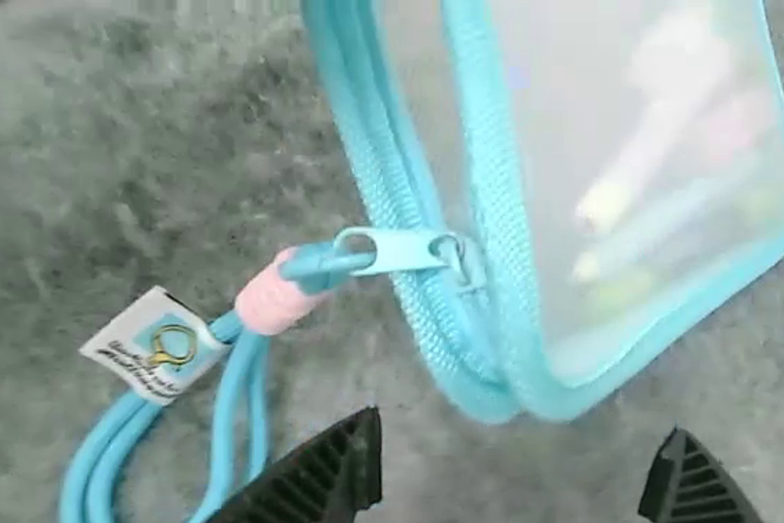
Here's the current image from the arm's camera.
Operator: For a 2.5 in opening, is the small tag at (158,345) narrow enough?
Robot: Yes
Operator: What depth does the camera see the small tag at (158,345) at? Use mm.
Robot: 176 mm.
